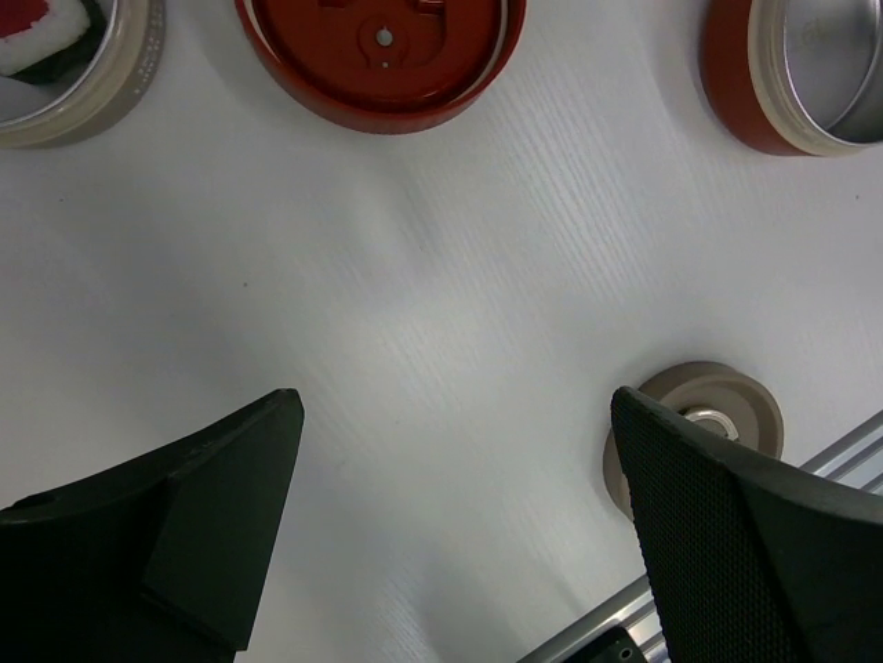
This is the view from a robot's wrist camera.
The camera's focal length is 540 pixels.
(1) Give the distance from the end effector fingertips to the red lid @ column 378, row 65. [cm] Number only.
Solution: 14.8
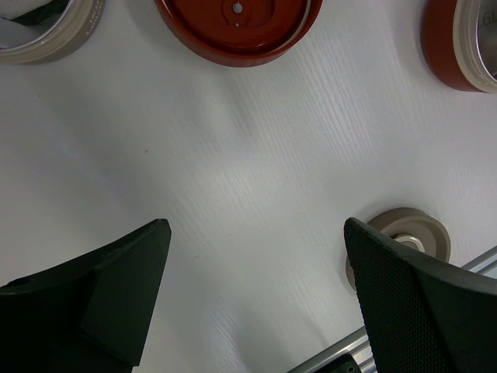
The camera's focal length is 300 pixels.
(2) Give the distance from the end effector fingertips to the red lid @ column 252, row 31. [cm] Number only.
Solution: 13.7
